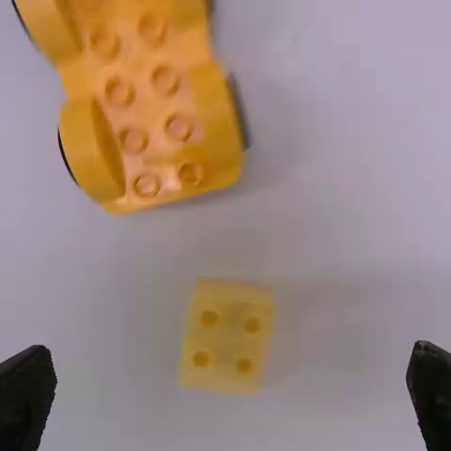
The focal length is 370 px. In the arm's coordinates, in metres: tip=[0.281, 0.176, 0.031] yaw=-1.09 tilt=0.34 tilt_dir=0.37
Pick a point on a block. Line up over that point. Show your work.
Block: pixel (225, 336)
Where the gripper would land: (225, 305)
Gap right in the image ≈ 0.000 m
Gap up in the image ≈ -0.013 m
Image right, in the arm's axes = (cos(yaw), sin(yaw)) = (cos(-1.09), sin(-1.09)) = (0.462, -0.887)
Image up, in the arm's axes = (-sin(yaw), cos(yaw)) = (0.887, 0.462)
Move = gap right × image right + gap up × image up = 0.000 × (0.462, -0.887) + (-0.013) × (0.887, 0.462) = (-0.012, -0.006) m
Target = tip + move = (0.281, 0.176) + (-0.012, -0.006) = (0.269, 0.170) m
Distance to move = √((-0.012)² + (-0.006)²) = 0.013 m
Lined up already (within 0.02 m)? 0.013 < 0.02, so yes
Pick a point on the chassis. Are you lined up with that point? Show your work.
Chassis: pixel (141, 122)
Where the gripper would land: (225, 305)
Gap right in the image ≈ -0.027 m
Gap up in the image ≈ 0.067 m
Image right, in the arm's axes = (cos(yaw), sin(yaw)) = (cos(-1.09), sin(-1.09)) = (0.462, -0.887)
Image up, in the arm's axes = (-sin(yaw), cos(yaw)) = (0.887, 0.462)
Move = gap right × image right + gap up × image up = -0.027 × (0.462, -0.887) + 0.067 × (0.887, 0.462) = (0.047, 0.055) m
Target = tip + move = (0.281, 0.176) + (0.047, 0.055) = (0.328, 0.231) m
Distance to move = √(0.047² + 0.055²) = 0.072 m
Lined up (within 0.02 m)? 0.072 ≥ 0.02, so no
